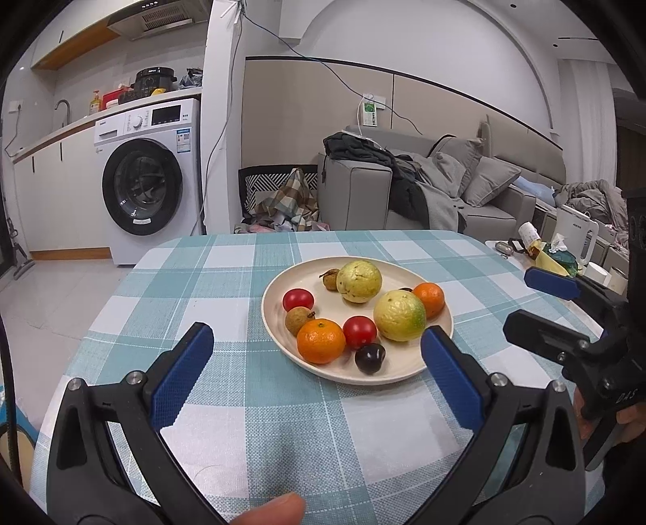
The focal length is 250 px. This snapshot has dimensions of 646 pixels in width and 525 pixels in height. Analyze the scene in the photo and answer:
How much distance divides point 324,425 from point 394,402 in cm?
5.9

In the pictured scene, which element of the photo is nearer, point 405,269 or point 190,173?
point 405,269

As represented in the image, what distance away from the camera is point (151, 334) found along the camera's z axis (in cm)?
20.7

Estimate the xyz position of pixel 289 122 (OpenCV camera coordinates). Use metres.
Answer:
(-0.171, -0.839, 1.436)

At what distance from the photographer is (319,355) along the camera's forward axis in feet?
0.602

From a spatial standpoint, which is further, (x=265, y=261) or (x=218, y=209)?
(x=218, y=209)

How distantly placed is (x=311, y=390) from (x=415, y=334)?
10.3 cm

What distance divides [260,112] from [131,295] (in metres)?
1.480

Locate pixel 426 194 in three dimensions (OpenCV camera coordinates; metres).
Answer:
(0.497, -0.264, 1.017)

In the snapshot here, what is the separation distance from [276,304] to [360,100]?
1.614m

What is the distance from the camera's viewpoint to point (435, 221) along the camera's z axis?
100.5 cm

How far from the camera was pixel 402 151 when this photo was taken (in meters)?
1.417

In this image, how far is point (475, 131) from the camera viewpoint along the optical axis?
1560mm

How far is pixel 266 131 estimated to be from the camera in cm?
144.2

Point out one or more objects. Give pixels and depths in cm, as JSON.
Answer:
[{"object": "washing machine", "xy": [145, 190], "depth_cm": 114.5}, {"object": "grey sofa", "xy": [357, 194], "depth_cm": 95.3}, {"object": "table", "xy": [226, 283], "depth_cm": 30.8}, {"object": "cream plate", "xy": [279, 319], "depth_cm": 24.2}, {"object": "dark plum", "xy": [370, 358], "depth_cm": 18.1}, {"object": "laundry basket", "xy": [283, 194], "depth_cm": 151.0}]

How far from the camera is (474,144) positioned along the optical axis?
1105 mm

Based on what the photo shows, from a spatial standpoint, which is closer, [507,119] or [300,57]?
[300,57]

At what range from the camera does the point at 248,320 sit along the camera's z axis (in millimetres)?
249
